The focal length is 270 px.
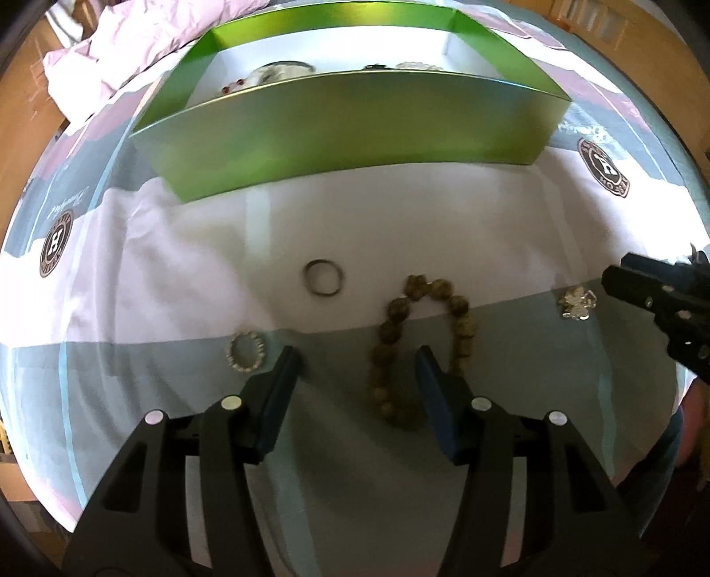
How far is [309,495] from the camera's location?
103 mm

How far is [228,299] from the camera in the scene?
13.7 centimetres

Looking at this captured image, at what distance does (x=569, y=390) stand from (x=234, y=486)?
173 millimetres

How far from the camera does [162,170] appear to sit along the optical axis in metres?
0.127

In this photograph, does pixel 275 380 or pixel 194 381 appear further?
pixel 194 381

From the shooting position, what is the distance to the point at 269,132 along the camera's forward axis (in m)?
0.126

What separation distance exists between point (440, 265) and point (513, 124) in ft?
0.358

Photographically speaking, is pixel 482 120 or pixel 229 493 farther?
pixel 482 120

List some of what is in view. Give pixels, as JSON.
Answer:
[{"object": "bead bracelet", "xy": [410, 341]}]

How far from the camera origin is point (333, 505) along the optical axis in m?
0.101

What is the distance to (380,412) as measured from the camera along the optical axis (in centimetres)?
11.9

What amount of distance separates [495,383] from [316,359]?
0.307 ft

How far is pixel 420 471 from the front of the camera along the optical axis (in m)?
0.108

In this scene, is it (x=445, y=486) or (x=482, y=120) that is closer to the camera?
(x=445, y=486)

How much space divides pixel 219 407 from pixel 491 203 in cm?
18.1

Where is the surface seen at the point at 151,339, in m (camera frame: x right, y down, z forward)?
(-0.122, 0.035, 0.128)

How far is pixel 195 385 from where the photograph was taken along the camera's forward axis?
0.121m

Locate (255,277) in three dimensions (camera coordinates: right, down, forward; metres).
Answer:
(-0.054, -0.002, 0.142)
